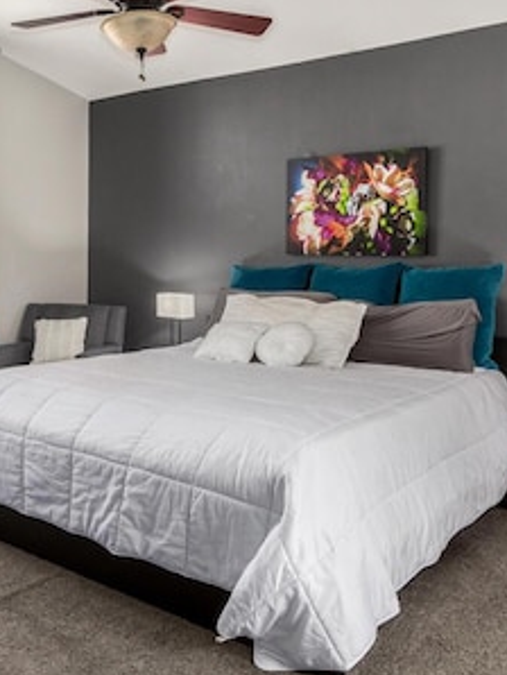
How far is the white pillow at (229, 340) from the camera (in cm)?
366.4
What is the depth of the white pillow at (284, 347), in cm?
351.4
